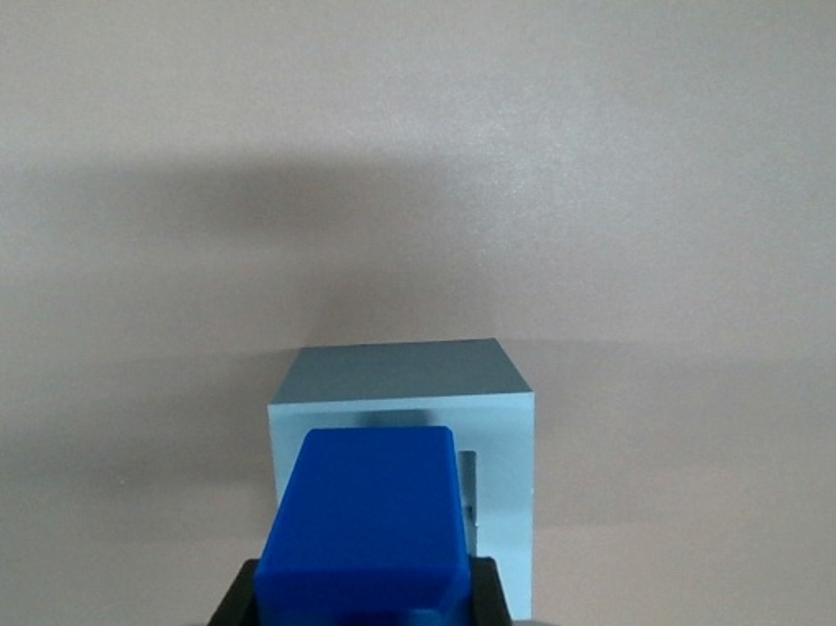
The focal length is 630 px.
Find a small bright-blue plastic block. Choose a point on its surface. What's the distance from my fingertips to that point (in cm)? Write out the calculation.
Where the fingertips would meet: pixel (374, 573), depth ~ 15.5 cm
Small bright-blue plastic block: pixel (361, 580), depth ~ 12.5 cm
Forward = object depth - fingertip depth = 12.5 - 15.5 = -3.0 cm
Right of the fingertips ~ -0.1 cm
Down from the fingertips ~ -0.9 cm
Distance = sqrt(forward**2 + right**2 + down**2) = sqrt((-3.0)**2 + (-0.1)**2 + (-0.9)**2) = 3.1 cm
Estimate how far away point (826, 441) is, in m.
0.312
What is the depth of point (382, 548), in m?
0.133
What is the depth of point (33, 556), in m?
0.307
